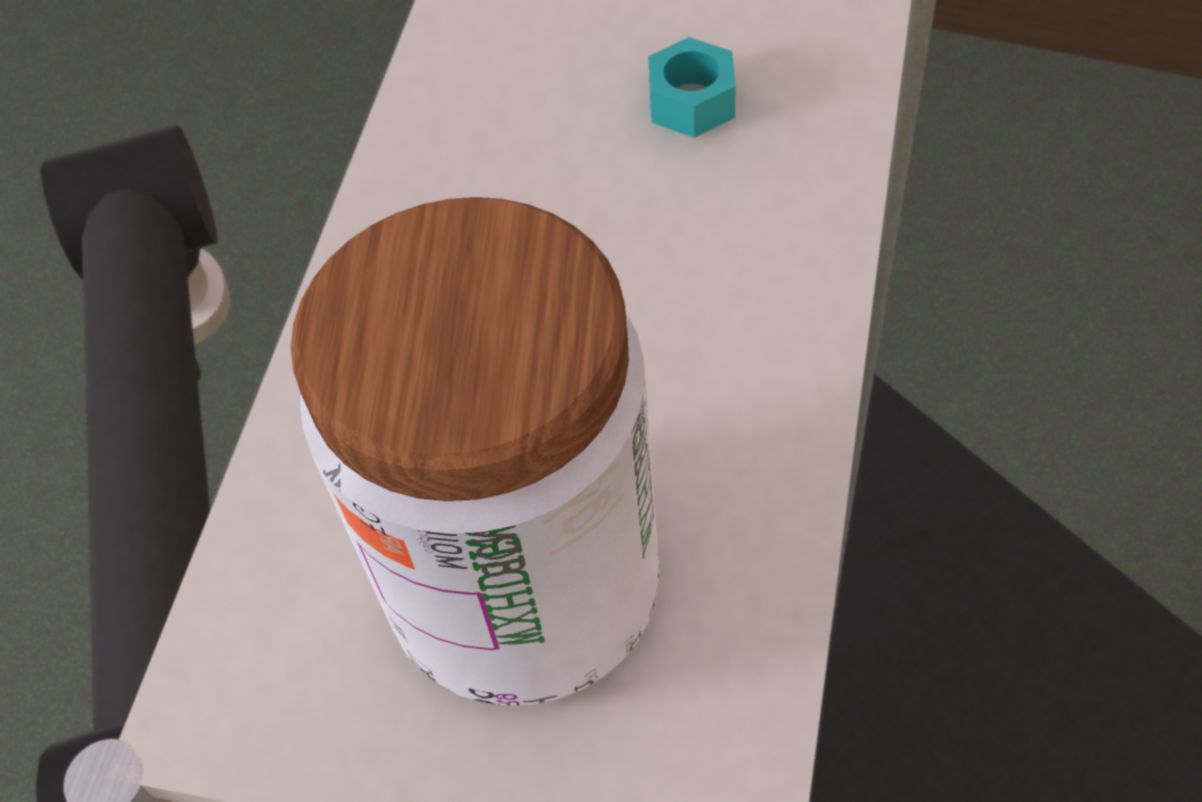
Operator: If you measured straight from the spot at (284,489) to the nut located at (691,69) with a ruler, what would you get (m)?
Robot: 0.180 m
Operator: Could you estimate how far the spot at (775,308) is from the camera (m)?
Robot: 0.391 m
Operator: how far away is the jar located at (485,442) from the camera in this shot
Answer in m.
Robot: 0.242 m
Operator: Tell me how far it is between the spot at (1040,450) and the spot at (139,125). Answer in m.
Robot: 1.671 m
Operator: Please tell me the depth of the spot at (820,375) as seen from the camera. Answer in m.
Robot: 0.378 m
